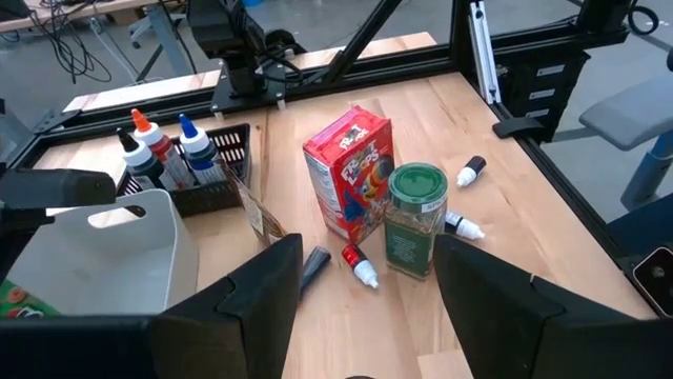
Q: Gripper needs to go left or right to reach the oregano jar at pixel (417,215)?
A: I'd say right.
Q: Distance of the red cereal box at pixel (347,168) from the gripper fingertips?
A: The gap is 7.3in.
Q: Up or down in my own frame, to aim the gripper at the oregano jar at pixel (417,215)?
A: Move the gripper down.
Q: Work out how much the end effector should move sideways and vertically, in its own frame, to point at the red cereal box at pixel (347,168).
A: Move 0.1in to the left and 1.0in down.
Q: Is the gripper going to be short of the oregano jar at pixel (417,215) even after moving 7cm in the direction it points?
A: Yes
